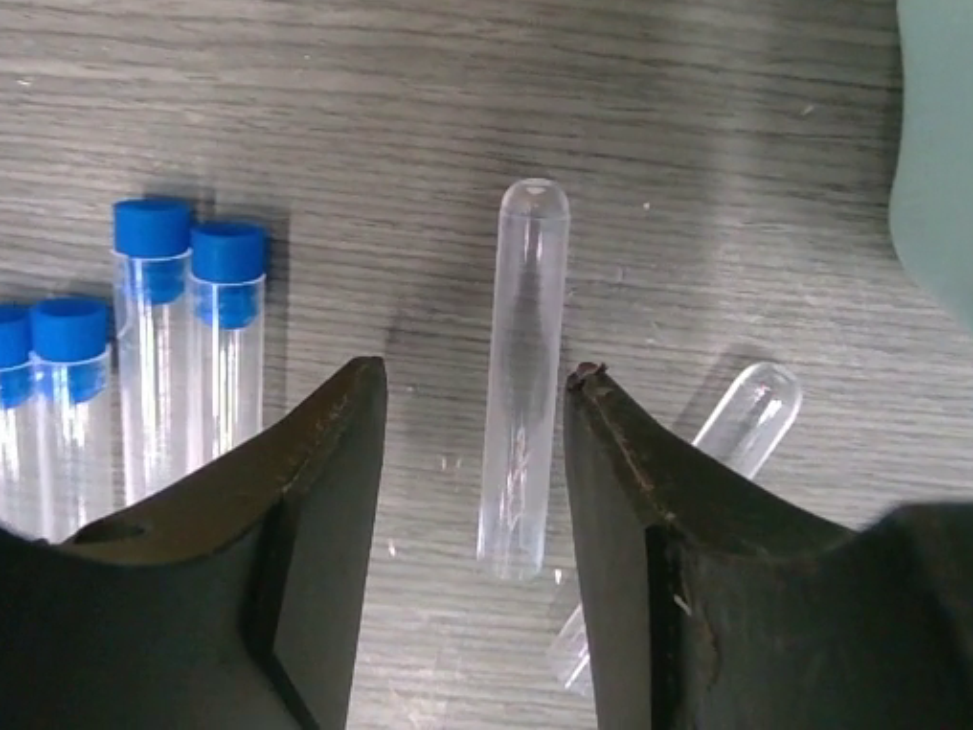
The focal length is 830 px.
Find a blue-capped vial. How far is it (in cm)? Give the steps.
Position in the image: (228, 242)
Edges: (192, 341), (261, 344)
Size in the image = sqrt((261 - 192)**2 + (344 - 341)**2) = 69 px
True size ~ 1.3 cm
Distance from the camera = focal length * true size / size in the image = 830 * 1.3 / 69 = 15.6 cm
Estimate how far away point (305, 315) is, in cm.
15.6
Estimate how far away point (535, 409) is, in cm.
16.1
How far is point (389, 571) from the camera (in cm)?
17.0
